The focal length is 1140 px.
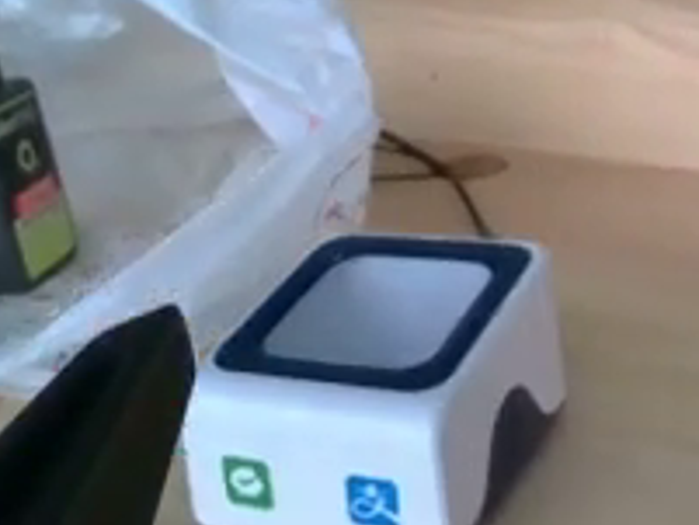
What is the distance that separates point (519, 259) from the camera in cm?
41.7

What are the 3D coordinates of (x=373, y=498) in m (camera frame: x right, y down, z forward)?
(0.008, 0.075, 0.362)

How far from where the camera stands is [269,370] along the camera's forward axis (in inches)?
15.32

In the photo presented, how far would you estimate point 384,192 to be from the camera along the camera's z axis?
2.334 ft

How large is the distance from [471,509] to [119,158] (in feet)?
1.462

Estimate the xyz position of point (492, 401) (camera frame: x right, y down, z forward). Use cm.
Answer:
(4.8, 4.7, 38.3)

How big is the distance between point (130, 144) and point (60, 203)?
0.278ft

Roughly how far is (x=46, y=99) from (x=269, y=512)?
0.398 m

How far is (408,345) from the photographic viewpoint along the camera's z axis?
15.38 inches

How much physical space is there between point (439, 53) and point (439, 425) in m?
0.464

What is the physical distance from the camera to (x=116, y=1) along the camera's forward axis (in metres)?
0.667

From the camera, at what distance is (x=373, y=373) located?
0.372 m

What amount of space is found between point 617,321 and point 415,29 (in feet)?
1.082

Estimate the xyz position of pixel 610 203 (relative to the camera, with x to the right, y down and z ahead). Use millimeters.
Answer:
(149, -34, 646)

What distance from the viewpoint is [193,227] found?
0.509 meters

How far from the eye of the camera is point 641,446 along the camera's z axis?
41.4cm

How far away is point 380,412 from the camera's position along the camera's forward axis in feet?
1.159
